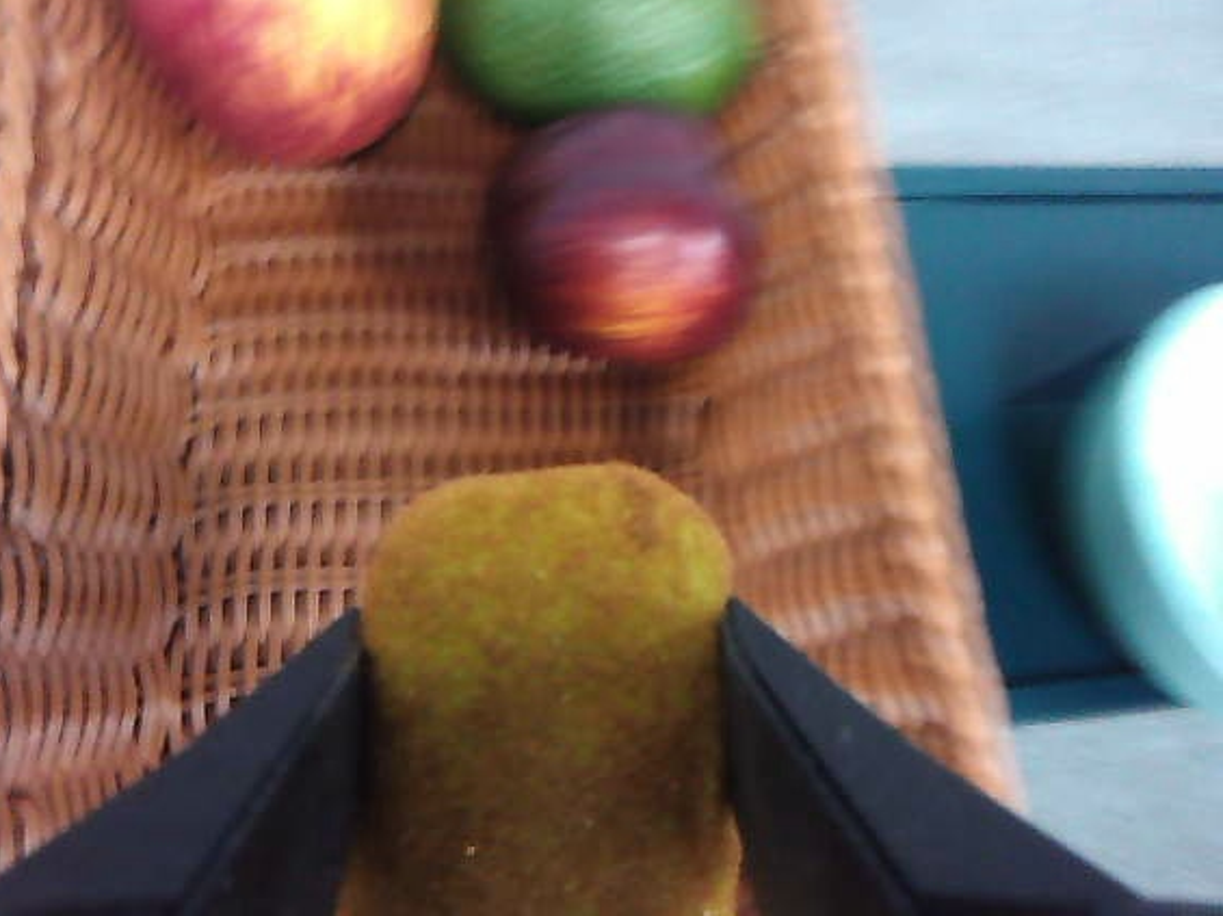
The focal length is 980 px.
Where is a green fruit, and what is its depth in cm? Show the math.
Position in the image: (596, 11)
Edge pixels: (442, 18), (756, 1)
Size in the image = sqrt((756 - 442)^2 + (18 - 1)^2) = 314 px
Real size ≈ 7.9 cm
Depth = focal length * real size / size in the image = 980 * 7.9 / 314 = 24.7 cm
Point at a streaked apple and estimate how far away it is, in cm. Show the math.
Position in the image: (275, 5)
Edge pixels: (135, 20), (436, 20)
Size in the image = 436 - 135 = 301 px
Real size ≈ 6.7 cm
Depth = focal length * real size / size in the image = 980 * 6.7 / 301 = 21.8 cm
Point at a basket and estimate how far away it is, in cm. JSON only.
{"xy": [79, 529], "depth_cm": 19.6}
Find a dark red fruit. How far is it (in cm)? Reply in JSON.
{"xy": [622, 234], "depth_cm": 21.2}
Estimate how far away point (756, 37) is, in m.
0.25
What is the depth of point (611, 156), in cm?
21.7
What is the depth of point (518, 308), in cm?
23.8
